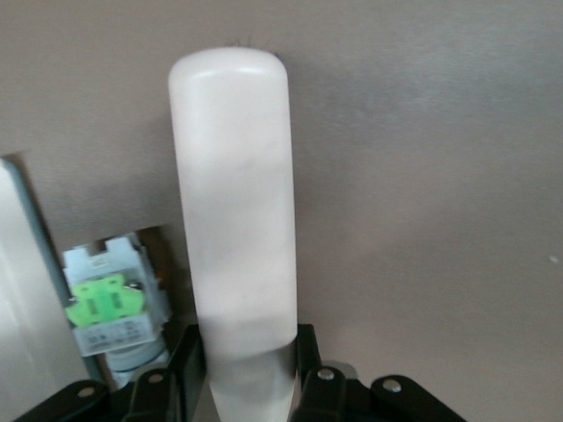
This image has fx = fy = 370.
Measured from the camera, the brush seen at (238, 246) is 12.4 centimeters away.
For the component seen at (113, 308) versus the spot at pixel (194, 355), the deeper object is the component seen at (113, 308).
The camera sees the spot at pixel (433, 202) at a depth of 18.7 centimeters.
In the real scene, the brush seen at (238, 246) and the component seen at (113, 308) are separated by 7.3 centimeters, point to point.
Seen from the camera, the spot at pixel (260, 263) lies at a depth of 12.7 centimeters.
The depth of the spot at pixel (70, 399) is 10.3 centimeters.
